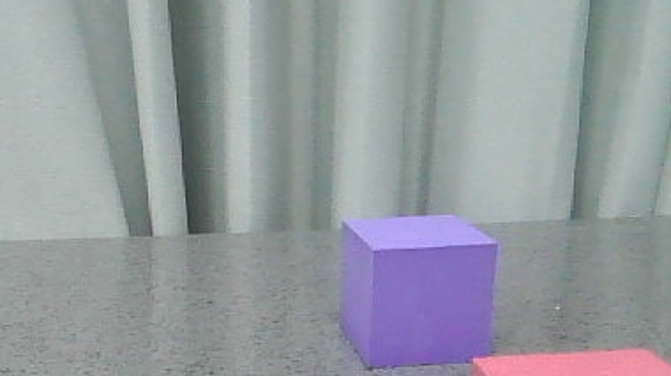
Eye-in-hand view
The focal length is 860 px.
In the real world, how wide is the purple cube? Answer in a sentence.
I'd estimate 0.078 m.
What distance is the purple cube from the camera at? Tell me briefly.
0.401 m, roughly.
